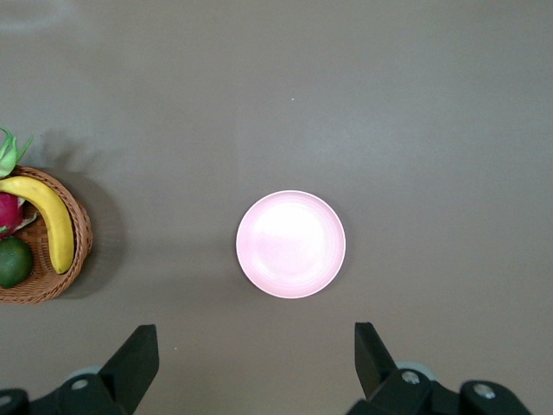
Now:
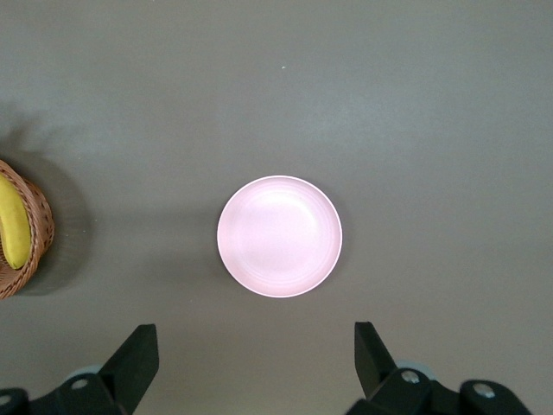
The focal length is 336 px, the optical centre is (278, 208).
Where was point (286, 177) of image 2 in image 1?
[296, 192]
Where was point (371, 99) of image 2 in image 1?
[368, 125]
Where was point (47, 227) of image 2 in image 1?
[88, 237]
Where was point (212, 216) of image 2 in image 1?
[231, 228]
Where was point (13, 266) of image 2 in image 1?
[58, 271]
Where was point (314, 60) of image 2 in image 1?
[318, 93]
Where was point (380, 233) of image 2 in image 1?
[379, 240]
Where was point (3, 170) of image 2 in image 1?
[56, 187]
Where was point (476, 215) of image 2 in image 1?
[464, 224]
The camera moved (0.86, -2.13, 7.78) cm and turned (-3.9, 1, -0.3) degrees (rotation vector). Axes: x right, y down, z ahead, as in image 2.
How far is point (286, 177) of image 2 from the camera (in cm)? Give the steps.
Match in image 1: (296, 192)
Lens distortion: small
With the camera's turn undone = (296, 192) rotated by (3.9, -1, 0.3) degrees = (290, 169)
Parallax in y = 169 - 177 = -8 px, too small to triangulate
Estimated depth ≈ 52.2 cm
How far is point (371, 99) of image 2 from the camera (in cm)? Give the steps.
Match in image 1: (368, 125)
Lens distortion: small
With the camera's turn undone = (368, 125) rotated by (3.9, -1, 0.3) degrees = (364, 101)
Parallax in x = 364 - 371 = -7 px, too small to triangulate
Estimated depth ≈ 51.5 cm
